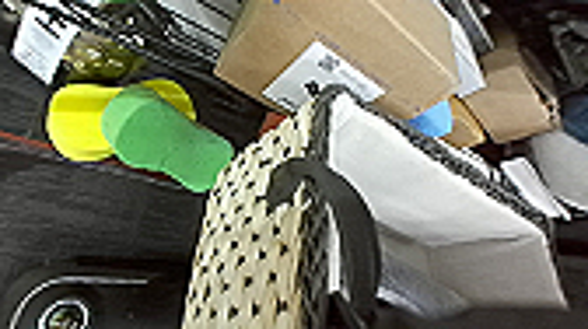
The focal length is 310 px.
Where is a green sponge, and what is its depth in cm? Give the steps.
Location: (159, 141)
Edges: (145, 167), (180, 115)
Size in the image = √((180 - 145)² + (167 - 115)²) = 63 px
Physical size ≈ 10.0 cm
Distance from the camera = focal length · physical size / size in the image = 310 · 10.0 / 63 = 49.2 cm
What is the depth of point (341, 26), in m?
0.227
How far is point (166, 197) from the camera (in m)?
0.782
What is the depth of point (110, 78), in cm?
52.4
